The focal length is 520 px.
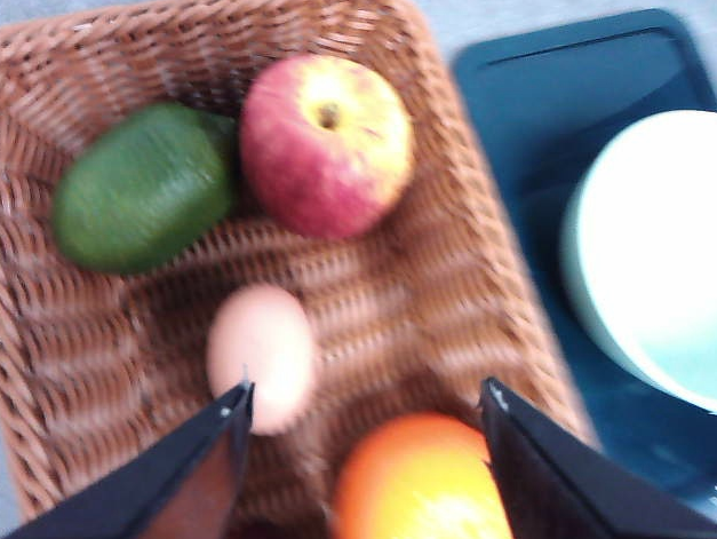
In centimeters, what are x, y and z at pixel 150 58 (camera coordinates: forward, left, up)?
(22.3, 8.8, 8.9)

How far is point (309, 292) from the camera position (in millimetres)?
251

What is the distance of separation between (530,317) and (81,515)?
173 mm

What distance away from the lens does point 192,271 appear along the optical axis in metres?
0.245

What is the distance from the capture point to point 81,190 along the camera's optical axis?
0.632ft

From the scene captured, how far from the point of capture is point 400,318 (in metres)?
0.256

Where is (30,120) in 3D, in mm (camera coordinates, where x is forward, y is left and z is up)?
(218, 135, 61)

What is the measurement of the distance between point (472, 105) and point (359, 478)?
204 mm

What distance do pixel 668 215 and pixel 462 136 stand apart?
0.145m

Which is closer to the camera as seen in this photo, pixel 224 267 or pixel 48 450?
pixel 48 450

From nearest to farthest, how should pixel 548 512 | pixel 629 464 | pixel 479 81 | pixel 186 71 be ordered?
pixel 548 512 < pixel 186 71 < pixel 629 464 < pixel 479 81

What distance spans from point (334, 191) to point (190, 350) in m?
0.104

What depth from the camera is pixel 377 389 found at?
24.7 cm

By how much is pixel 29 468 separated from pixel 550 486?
0.170 metres

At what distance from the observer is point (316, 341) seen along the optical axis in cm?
24.8

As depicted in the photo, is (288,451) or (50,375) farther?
(288,451)

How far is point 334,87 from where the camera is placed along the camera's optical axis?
201 millimetres

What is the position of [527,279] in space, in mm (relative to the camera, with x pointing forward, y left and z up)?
(275, -90, -6)

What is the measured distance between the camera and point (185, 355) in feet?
0.782

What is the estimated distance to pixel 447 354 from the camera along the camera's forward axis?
0.242 m

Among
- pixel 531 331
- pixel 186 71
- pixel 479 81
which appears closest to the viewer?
pixel 531 331

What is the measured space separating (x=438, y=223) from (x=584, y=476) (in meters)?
0.160
